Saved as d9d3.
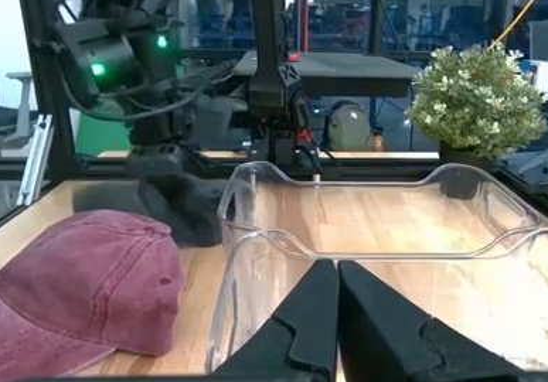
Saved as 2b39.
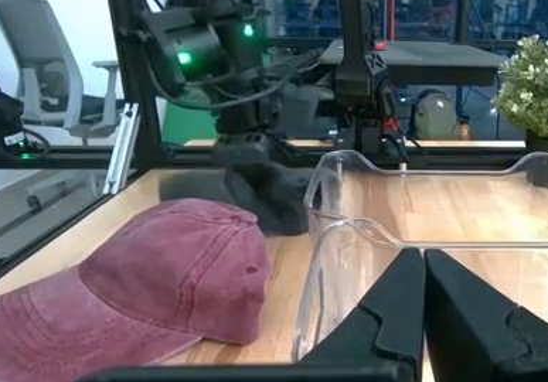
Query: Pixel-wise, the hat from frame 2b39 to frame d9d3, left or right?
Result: left
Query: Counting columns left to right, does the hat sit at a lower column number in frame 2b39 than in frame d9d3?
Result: no
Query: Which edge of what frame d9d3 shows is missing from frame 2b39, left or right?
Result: right
